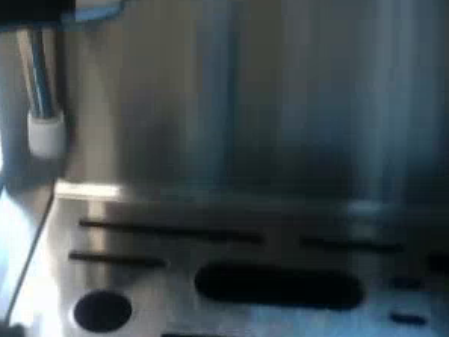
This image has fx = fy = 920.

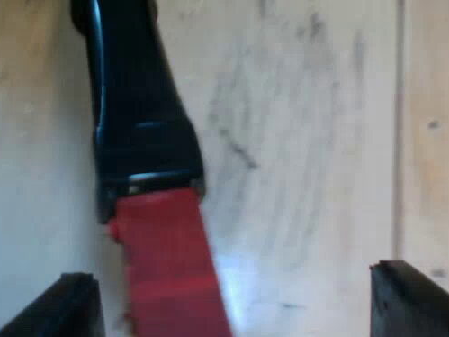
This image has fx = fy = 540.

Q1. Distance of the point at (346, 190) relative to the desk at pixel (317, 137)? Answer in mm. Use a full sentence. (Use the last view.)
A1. The vector from the desk at pixel (317, 137) to the point at (346, 190) has a length of 28mm.

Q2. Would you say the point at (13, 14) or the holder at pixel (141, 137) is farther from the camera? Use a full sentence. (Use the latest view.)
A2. From the camera's viewpoint, the farther of the point at (13, 14) and the holder at pixel (141, 137) is the point at (13, 14).

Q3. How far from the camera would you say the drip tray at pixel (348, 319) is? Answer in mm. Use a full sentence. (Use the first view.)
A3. Measured from the camera, the drip tray at pixel (348, 319) is 296mm away.

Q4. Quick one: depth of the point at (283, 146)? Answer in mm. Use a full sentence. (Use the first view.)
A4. Seen from the camera, the point at (283, 146) lies at a depth of 325mm.

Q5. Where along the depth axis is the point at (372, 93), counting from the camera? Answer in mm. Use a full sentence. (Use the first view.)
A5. The camera is separated from the point at (372, 93) by 308mm.

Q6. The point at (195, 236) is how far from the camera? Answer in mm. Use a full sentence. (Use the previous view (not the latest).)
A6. The distance from the camera to the point at (195, 236) is 324mm.

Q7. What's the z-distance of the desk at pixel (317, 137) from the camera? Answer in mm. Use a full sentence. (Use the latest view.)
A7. The desk at pixel (317, 137) lies at roughly 248mm from the camera.

